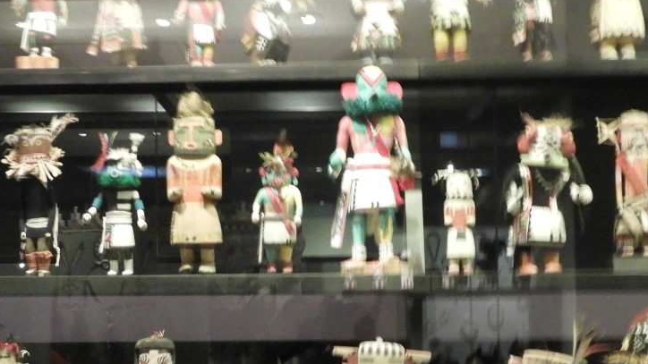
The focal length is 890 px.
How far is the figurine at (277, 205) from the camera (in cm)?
166.0
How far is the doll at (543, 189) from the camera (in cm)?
163.1
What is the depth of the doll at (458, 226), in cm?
160.6
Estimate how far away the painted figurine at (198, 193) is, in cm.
164.4
